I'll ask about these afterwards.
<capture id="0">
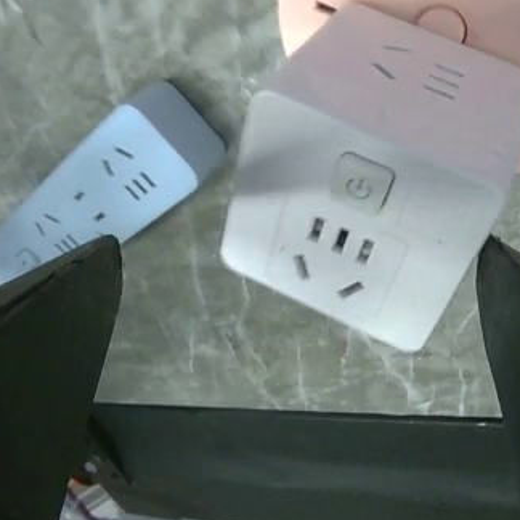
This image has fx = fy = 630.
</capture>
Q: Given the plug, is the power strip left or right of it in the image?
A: left
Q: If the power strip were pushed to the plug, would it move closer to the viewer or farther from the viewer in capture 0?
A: closer
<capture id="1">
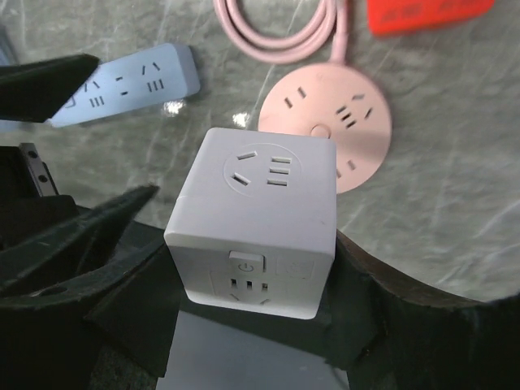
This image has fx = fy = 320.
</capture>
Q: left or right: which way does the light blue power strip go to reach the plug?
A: right
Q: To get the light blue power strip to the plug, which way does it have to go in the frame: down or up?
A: down
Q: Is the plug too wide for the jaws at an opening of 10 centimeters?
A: No
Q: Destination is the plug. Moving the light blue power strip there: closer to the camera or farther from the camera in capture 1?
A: closer
